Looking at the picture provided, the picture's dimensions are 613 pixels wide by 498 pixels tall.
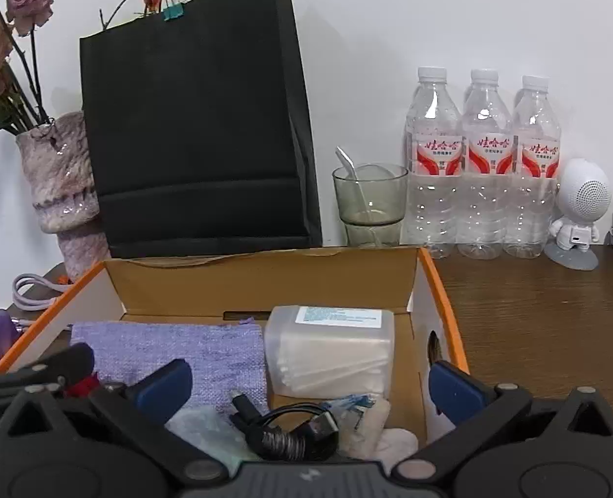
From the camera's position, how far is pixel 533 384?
0.747 ft

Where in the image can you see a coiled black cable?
[291, 430]

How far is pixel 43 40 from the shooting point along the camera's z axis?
0.397 metres

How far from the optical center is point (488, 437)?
0.198 ft

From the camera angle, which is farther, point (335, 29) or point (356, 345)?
point (335, 29)

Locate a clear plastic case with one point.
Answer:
(328,351)

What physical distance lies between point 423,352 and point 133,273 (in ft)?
0.937

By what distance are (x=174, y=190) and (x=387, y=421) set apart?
11.96 inches

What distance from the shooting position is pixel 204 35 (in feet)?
0.978

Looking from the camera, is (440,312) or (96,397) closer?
(96,397)

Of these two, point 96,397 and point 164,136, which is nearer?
point 96,397

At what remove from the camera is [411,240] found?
0.412 m

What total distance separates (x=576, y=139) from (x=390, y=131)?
0.257 m

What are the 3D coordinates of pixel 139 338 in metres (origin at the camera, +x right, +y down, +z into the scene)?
(-0.113, 0.059, 0.220)

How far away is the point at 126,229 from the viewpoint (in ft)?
1.296

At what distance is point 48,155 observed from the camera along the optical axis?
0.358 m

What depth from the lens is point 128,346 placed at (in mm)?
213

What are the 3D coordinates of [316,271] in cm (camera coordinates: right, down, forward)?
(0.9, 2.0, 31.6)

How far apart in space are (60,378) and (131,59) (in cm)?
33.4
